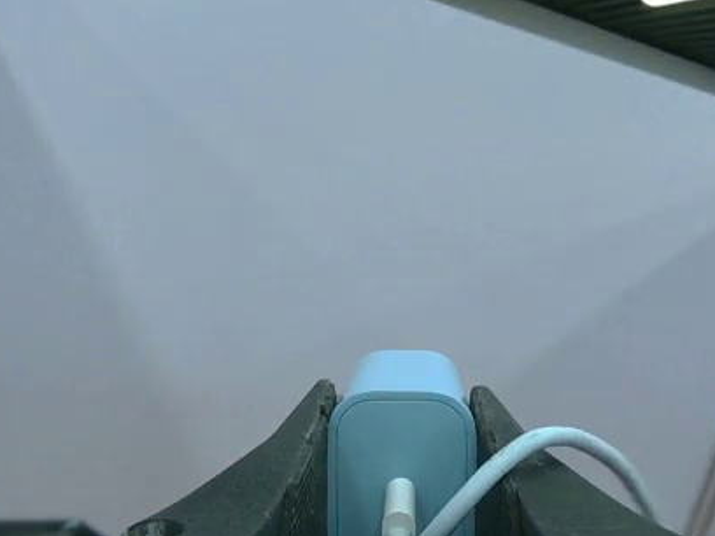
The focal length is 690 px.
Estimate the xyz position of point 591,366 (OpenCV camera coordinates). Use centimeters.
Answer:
(34.5, 14.6, 97.8)

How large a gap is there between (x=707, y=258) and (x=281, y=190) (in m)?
0.642

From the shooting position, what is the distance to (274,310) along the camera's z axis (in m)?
0.846

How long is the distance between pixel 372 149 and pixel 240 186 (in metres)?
0.161

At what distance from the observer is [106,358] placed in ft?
2.663

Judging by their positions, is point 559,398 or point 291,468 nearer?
point 291,468

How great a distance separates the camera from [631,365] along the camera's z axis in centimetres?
99.6

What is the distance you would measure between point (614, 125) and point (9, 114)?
720mm

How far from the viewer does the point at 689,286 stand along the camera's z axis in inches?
39.03

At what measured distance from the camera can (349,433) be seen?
0.114 meters

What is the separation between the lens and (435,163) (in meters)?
0.854

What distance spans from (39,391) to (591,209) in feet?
2.396

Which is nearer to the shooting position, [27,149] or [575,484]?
[575,484]

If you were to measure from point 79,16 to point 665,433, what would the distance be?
3.218ft

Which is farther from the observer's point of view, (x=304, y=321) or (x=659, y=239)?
(x=659, y=239)

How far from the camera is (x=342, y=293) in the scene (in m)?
0.862

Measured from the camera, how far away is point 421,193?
85.7 cm

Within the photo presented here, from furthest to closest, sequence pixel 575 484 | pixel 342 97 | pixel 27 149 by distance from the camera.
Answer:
1. pixel 342 97
2. pixel 27 149
3. pixel 575 484

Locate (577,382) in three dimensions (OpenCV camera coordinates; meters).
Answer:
(0.324, 0.169, 0.980)

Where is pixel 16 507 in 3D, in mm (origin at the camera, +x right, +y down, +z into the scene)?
(-408, 288, 829)

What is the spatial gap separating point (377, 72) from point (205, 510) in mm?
775

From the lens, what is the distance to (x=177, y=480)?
0.889m

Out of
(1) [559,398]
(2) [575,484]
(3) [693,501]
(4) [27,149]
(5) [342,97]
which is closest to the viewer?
(2) [575,484]
